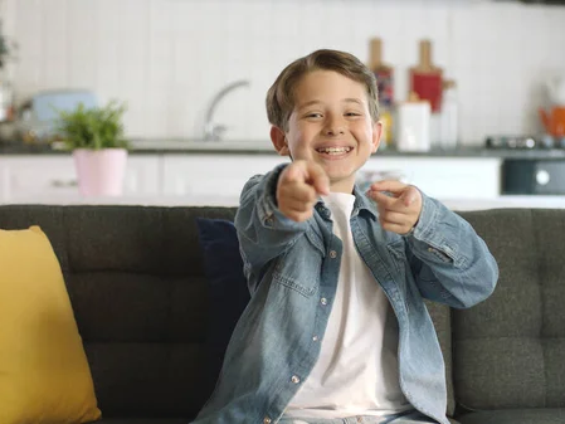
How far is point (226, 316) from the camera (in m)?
1.966
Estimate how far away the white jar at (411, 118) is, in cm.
490.2
